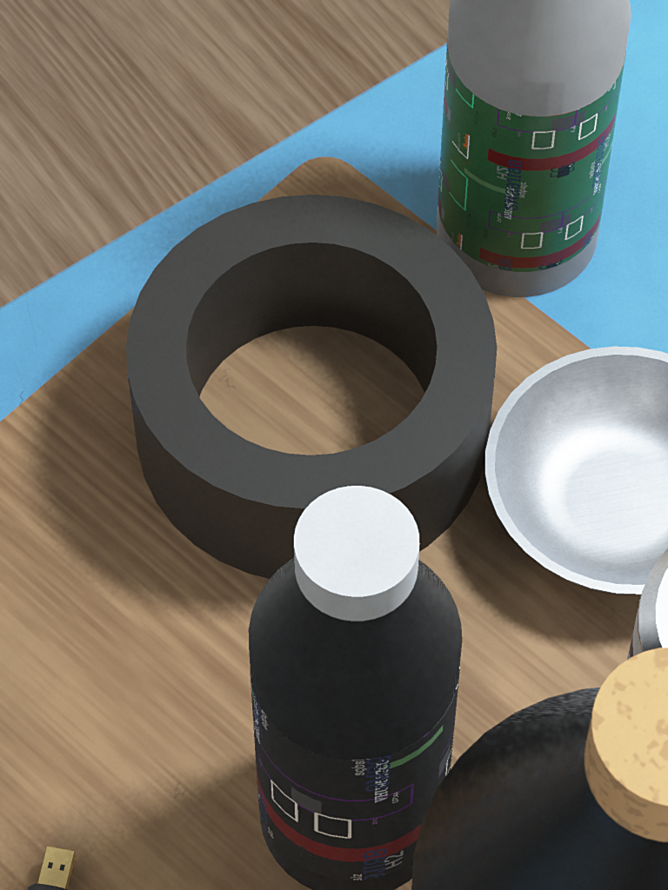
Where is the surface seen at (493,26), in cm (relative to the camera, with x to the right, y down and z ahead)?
(4.6, -12.1, 76.8)

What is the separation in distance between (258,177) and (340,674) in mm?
283

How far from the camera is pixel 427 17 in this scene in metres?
2.121

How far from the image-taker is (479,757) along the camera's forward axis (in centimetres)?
52.7

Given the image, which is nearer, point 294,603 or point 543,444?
point 294,603

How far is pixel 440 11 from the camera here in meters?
2.124

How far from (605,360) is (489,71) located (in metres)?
0.107

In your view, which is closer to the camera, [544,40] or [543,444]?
[544,40]

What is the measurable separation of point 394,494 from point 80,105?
1.343 meters

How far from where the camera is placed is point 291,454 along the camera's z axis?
78.6cm

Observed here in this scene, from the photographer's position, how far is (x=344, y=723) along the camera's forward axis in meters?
0.664

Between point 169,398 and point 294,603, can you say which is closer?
point 294,603

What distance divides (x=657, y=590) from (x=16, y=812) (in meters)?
0.214

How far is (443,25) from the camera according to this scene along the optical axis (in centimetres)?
211.7

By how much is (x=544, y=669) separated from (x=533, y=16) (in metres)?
0.196

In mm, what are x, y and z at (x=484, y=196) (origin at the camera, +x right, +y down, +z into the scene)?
(47, -77, 829)

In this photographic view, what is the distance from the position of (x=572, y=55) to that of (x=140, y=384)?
161mm

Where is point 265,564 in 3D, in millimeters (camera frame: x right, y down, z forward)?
(-21, 36, 812)

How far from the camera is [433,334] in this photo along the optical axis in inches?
32.01

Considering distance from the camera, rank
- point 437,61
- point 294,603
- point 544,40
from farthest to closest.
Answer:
point 437,61
point 544,40
point 294,603

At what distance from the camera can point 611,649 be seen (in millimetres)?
808

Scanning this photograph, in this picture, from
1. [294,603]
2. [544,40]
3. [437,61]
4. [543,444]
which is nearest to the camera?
[294,603]

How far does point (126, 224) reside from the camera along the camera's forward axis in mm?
2021
